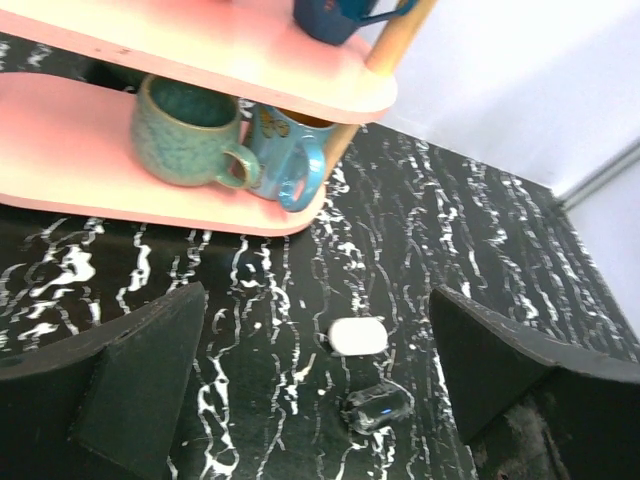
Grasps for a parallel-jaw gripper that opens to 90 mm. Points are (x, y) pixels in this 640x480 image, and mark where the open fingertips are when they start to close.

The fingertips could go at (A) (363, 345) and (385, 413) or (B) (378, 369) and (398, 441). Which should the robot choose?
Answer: B

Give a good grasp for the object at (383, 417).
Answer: [[362, 379], [385, 440]]

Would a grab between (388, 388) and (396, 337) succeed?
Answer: No

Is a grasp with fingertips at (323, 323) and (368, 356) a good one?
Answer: No

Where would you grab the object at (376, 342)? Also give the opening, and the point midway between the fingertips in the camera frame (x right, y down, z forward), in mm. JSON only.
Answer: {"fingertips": [[348, 315], [358, 366]], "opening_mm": 58, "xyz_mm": [35, 104, 423]}

